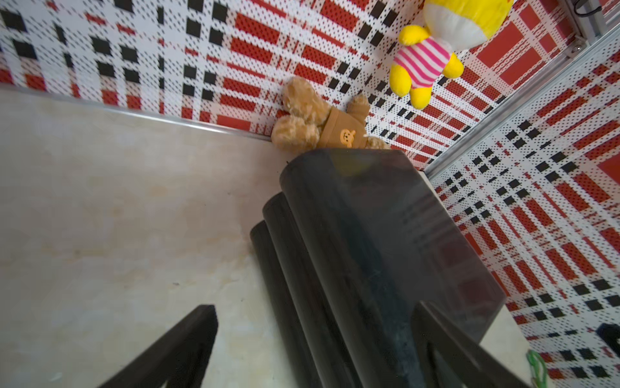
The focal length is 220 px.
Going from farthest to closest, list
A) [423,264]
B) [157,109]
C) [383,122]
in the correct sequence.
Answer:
[383,122], [157,109], [423,264]

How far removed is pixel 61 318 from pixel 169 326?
0.087 metres

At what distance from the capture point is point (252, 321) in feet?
0.875

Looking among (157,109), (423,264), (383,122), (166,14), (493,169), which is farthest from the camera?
(493,169)

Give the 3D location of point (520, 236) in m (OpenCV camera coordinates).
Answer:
(0.570, 0.114, 0.589)

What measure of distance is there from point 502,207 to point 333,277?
69.3 cm

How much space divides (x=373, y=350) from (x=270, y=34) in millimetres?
415

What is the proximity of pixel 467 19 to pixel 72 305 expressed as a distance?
21.69 inches

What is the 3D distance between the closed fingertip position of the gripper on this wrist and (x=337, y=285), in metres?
0.089

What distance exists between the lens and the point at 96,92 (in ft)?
1.141

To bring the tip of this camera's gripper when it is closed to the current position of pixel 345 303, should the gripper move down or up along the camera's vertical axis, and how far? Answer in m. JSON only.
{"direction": "down", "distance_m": 0.033}

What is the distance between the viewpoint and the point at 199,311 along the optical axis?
88 mm

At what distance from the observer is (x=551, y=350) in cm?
53.1

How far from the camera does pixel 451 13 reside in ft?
0.974

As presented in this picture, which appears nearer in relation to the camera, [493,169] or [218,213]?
[218,213]

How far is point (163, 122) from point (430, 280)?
44.0cm

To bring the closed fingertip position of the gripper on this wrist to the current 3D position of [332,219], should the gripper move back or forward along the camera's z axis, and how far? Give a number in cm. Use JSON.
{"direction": "forward", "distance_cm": 9.4}

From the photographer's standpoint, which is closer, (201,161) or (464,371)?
(464,371)

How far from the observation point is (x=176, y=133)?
1.217ft

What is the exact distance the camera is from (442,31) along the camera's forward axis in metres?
0.320

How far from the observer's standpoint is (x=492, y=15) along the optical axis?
11.42 inches

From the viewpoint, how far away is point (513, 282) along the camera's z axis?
59.8 centimetres

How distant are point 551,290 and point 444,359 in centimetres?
73.9

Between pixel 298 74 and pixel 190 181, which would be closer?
pixel 190 181

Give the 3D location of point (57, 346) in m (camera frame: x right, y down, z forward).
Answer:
(-0.220, 0.126, 0.188)

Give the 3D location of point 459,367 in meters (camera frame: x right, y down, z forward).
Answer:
(0.046, 0.051, 0.066)

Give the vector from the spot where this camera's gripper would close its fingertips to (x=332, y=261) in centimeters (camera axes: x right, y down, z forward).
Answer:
(1.8, 0.5, 8.9)
